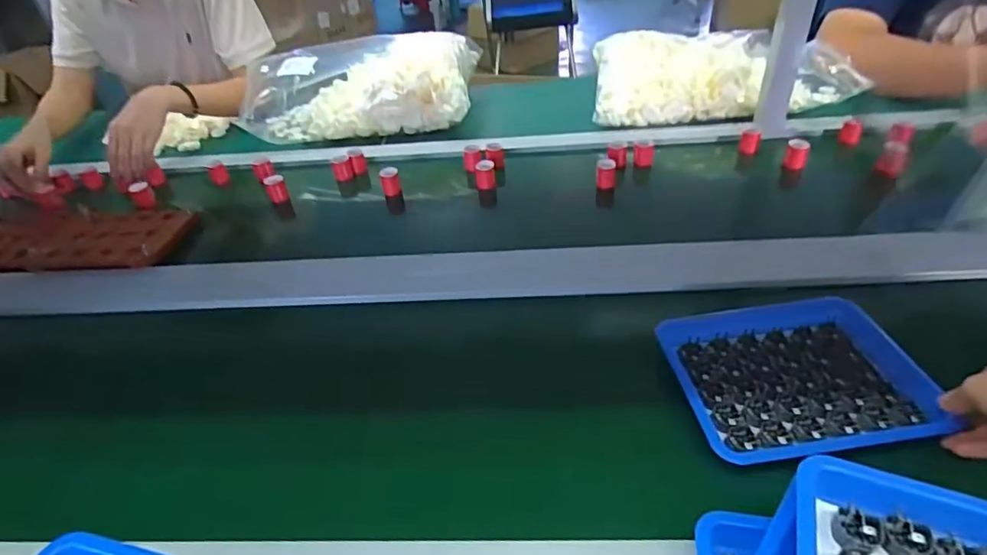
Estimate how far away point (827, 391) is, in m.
0.517
